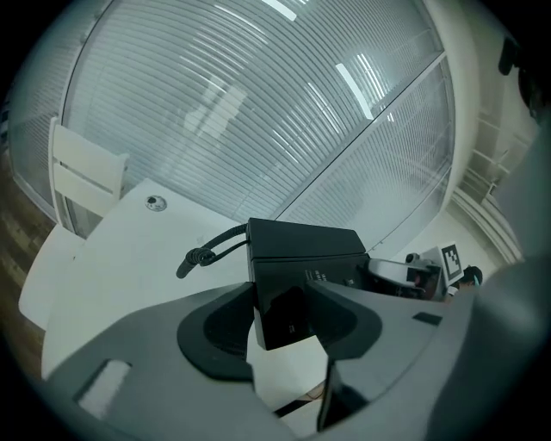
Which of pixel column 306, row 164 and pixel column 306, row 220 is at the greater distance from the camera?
pixel column 306, row 220
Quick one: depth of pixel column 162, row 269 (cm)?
21.3 cm
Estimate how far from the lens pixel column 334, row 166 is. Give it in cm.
46.6 cm
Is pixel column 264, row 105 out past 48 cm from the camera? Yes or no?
no
